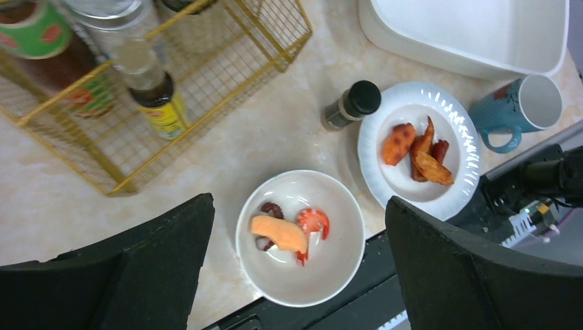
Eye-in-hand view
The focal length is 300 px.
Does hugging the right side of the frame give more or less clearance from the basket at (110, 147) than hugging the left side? More.
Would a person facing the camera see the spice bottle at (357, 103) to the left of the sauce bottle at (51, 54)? Yes.
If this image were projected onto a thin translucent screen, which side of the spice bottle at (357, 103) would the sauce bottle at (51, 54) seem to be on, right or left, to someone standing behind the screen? Right.
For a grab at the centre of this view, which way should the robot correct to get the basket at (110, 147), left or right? Left.
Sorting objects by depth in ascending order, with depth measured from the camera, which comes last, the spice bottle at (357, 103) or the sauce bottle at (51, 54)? The spice bottle.
